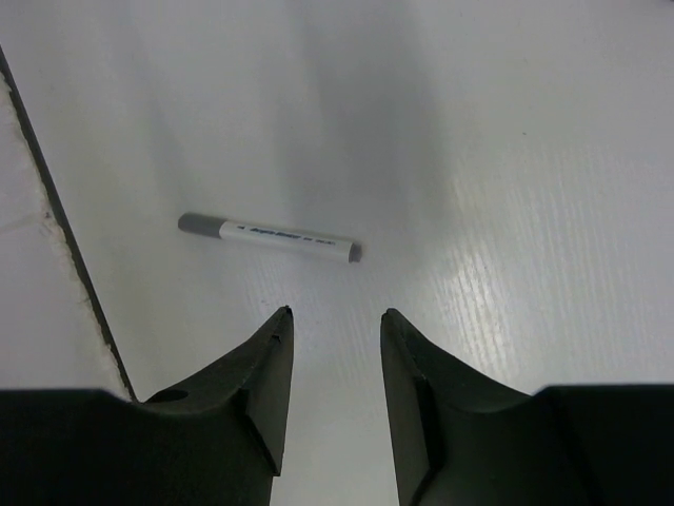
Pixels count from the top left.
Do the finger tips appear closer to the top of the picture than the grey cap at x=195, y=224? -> No.
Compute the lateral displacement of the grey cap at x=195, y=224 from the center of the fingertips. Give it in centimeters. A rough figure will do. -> 9 cm left, more or less.
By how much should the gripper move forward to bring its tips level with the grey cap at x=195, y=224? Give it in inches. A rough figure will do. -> 5 in in the pointing direction.
